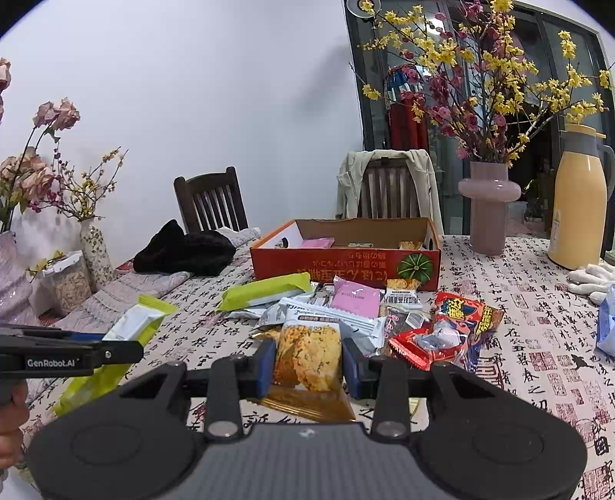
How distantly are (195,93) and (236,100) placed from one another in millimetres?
357

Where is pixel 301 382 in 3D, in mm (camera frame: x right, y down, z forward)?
(-3, 47, 122)

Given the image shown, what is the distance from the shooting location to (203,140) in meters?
1.127

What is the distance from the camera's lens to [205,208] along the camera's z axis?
1.134 meters

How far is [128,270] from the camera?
719 millimetres

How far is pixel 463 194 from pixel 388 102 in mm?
1059

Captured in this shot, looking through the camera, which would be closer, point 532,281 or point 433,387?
point 433,387

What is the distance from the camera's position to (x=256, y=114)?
1544 millimetres

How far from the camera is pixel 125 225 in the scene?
0.781 m

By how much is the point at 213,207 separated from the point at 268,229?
1.974ft

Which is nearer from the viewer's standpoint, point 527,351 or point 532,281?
point 527,351

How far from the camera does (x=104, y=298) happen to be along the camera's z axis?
1.670 feet

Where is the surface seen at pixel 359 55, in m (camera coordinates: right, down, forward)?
(0.361, -1.575, 1.565)

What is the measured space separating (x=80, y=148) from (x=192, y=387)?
888 mm

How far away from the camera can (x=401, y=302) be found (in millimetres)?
385

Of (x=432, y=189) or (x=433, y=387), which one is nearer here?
(x=433, y=387)

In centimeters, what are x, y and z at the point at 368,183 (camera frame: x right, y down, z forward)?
(30.4, -48.1, 138.9)

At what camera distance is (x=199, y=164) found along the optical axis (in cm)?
111.6

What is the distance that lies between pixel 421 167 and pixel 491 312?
1.134 metres

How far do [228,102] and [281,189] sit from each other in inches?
29.88

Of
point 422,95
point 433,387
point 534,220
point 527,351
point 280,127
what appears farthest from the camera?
point 534,220

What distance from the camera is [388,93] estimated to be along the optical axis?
125.0cm

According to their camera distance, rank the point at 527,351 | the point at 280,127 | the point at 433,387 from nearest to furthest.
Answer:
1. the point at 433,387
2. the point at 527,351
3. the point at 280,127
